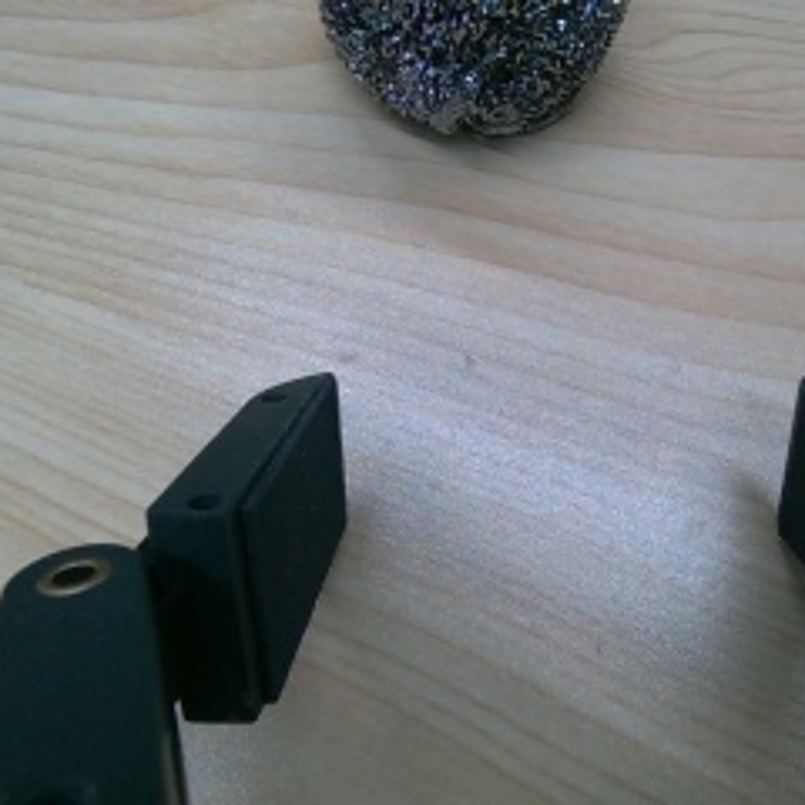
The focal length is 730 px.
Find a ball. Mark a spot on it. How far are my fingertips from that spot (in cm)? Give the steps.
Where the fingertips would meet: at (562, 458), depth ≈ 11.2 cm
Ball: at (474, 58), depth ≈ 12.1 cm
Ahead = object depth − fingertip depth = 12.1 − 11.2 = 0.9 cm
Right of the fingertips ≈ -1.4 cm
Down from the fingertips ≈ -6.6 cm
Distance = √(ahead² + right² + down²) = √(0.9² + (-1.4)² + (-6.6)²) = 6.8 cm
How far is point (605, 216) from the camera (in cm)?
13.3
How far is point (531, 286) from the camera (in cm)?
12.5
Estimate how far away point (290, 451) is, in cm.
7.5
